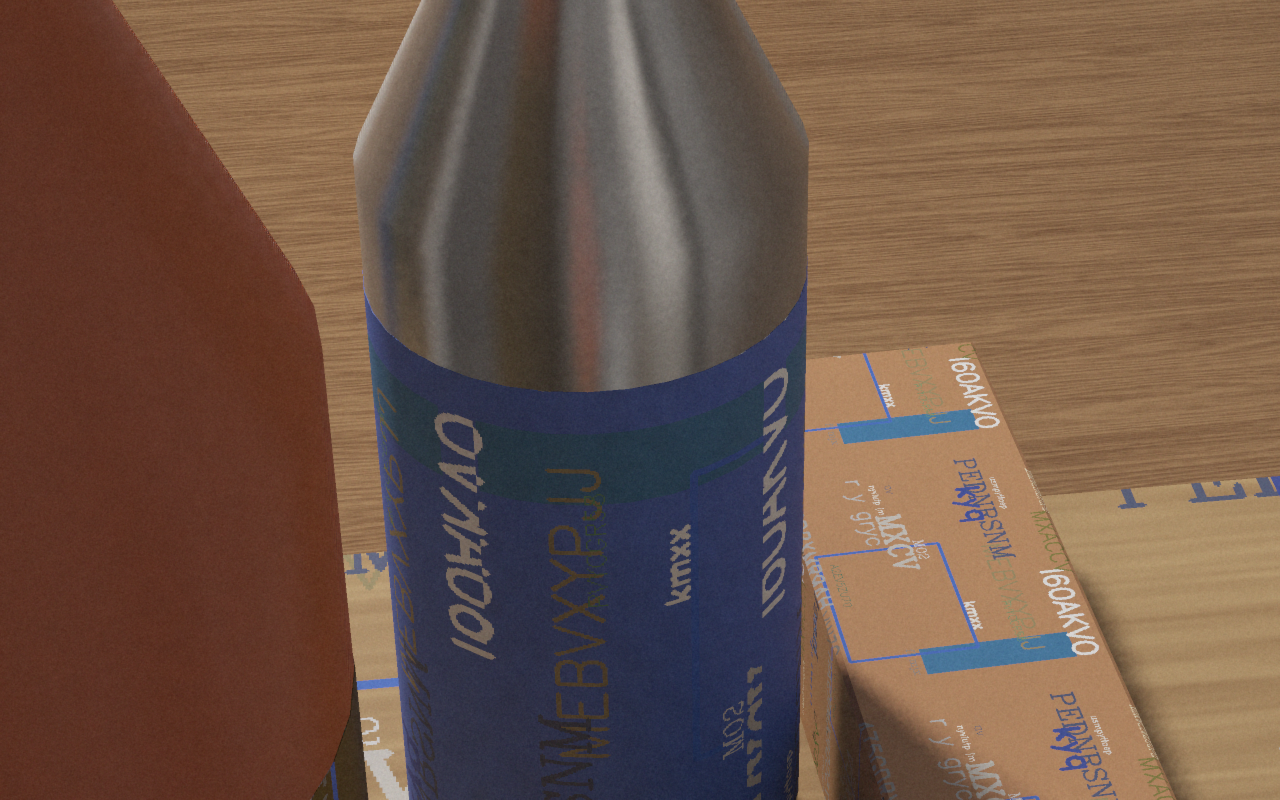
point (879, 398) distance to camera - 19.7 inches
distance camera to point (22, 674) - 8.8 inches
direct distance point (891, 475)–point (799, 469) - 2.9 inches
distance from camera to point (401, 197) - 14.7 inches
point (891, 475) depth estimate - 19.0 inches
